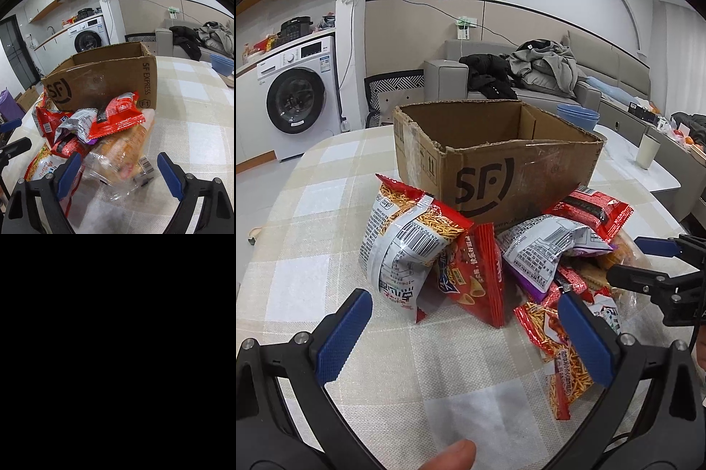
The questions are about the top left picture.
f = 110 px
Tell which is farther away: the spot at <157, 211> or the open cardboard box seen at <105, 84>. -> open cardboard box seen at <105, 84>
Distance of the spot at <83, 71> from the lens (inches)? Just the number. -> 6.1
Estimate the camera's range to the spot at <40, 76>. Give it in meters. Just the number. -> 2.318
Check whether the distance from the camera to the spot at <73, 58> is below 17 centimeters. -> nope
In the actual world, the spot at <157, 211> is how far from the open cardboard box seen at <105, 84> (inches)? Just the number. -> 7.9
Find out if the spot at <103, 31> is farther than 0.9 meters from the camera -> yep
